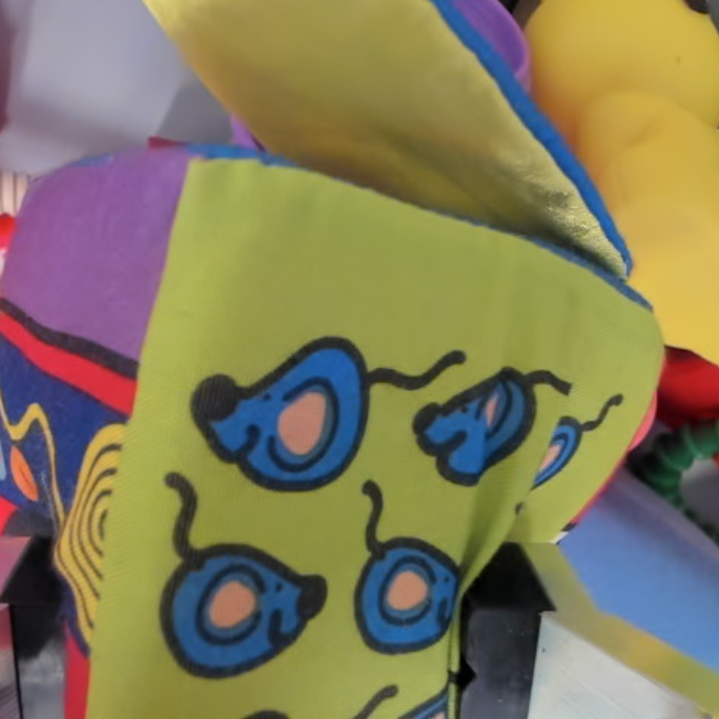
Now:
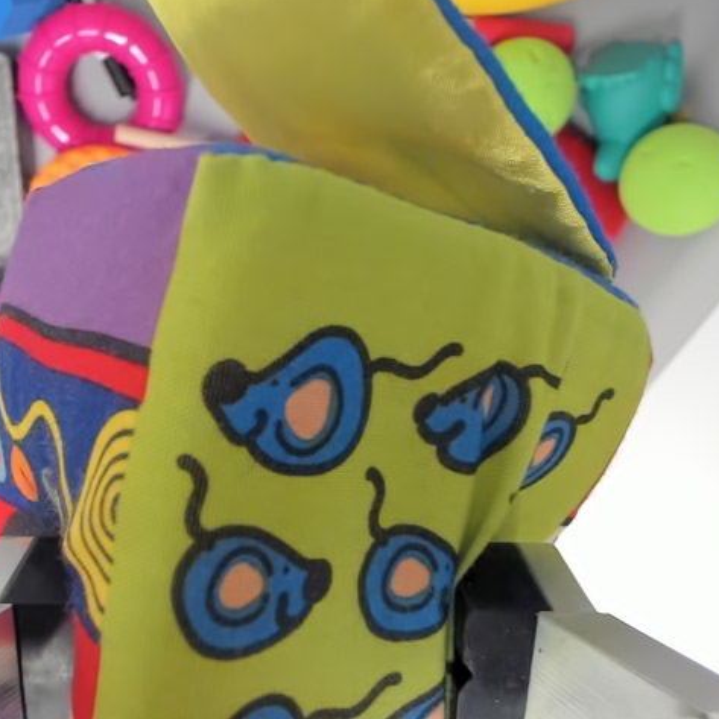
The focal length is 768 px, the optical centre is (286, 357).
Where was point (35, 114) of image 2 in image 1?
out of view
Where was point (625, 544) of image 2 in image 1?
out of view
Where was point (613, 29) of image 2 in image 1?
out of view
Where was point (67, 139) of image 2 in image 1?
out of view
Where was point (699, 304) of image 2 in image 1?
out of view
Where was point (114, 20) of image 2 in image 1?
out of view
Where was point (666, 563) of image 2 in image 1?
out of view
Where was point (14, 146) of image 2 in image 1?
out of view
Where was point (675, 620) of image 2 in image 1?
out of view
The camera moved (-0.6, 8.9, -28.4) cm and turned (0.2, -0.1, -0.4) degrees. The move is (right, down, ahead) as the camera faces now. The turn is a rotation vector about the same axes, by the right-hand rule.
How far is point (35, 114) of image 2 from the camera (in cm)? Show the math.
Match in image 1: out of view, so can't triangulate
Depth by eye ≈ 46.1 cm
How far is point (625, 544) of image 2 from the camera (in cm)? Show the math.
Match in image 1: out of view, so can't triangulate
Depth by eye ≈ 56.4 cm
